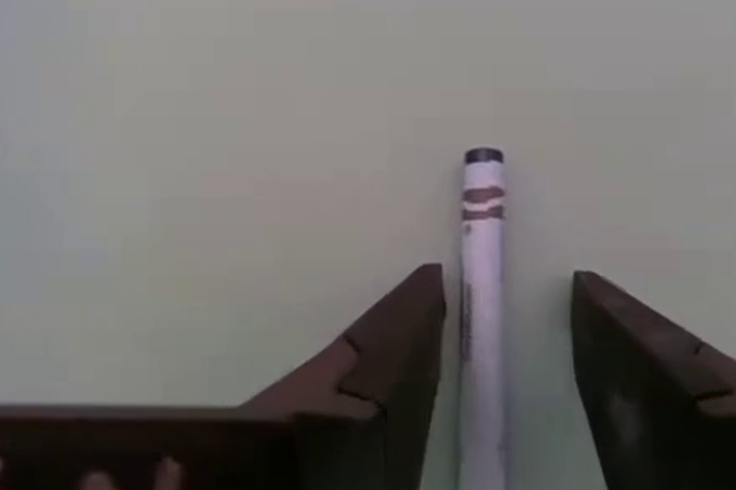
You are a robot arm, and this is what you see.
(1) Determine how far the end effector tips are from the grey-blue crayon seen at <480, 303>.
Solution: 1.0 cm
